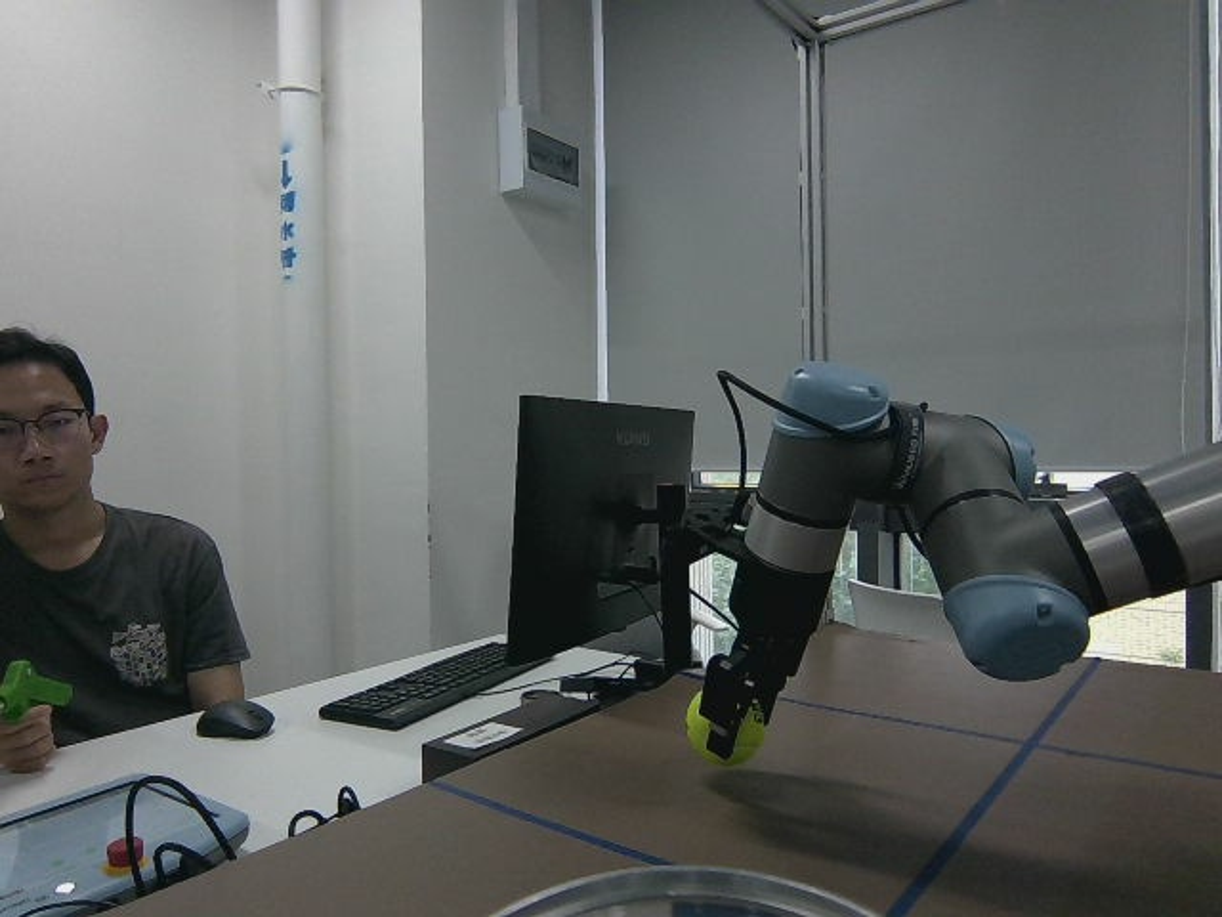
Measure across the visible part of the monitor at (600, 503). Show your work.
Actual size: about 31.6 cm
Edge pixels: (591, 640), (607, 404)
Size in the image = sqrt((607 - 591)^2 + (640 - 404)^2) = 237 px
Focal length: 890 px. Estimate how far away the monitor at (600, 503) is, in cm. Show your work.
Depth = focal length * actual size / size in the image = 890 * 31.6 / 237 = 118.7 cm
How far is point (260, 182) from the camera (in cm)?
256.7
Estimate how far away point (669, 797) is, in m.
0.72
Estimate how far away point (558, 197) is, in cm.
274.3
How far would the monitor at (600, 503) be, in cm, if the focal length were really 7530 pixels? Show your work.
Depth = focal length * actual size / size in the image = 7530 * 31.6 / 237 = 1004.0 cm
